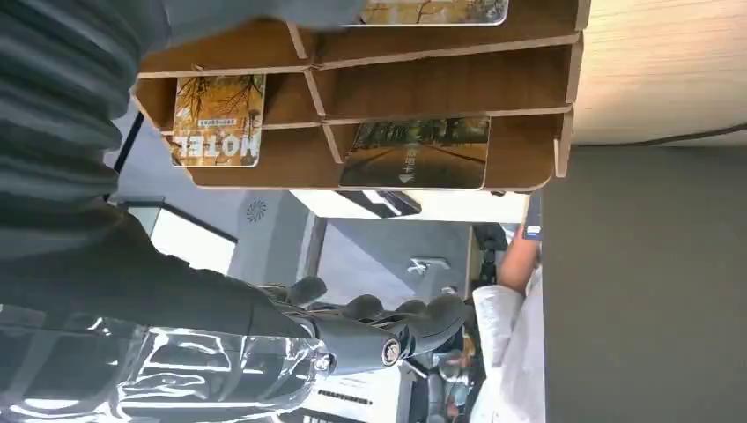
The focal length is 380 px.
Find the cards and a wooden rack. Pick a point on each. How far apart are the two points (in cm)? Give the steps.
Cards: pixel (414, 152), depth ≈ 14.2 cm
Wooden rack: pixel (528, 105), depth ≈ 13.9 cm
Difference in the image plane ≈ 4.5 cm
Depth difference = 14.2 − 13.9 = 0.3 cm
Distance = √(difference in the image plane² + depth difference²) = √(4.5² + 0.3²) = 4.5 cm
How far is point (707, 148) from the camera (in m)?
0.317
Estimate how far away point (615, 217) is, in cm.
29.3
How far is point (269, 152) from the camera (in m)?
0.203
